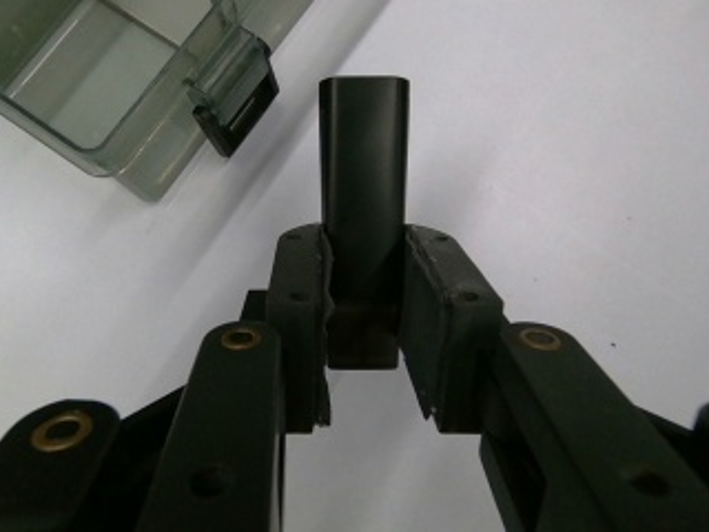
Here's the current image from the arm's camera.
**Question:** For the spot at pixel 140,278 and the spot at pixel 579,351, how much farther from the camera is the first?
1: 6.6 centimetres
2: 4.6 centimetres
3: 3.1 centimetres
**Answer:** 1

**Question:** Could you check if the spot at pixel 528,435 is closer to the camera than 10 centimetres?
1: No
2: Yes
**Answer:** 2

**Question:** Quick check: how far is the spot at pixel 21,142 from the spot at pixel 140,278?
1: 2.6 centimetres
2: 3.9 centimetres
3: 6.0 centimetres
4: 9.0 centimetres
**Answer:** 3

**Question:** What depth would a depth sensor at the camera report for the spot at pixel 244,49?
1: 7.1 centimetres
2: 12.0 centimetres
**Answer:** 2

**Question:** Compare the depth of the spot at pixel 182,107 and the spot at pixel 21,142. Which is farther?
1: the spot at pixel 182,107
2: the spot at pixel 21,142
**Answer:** 2

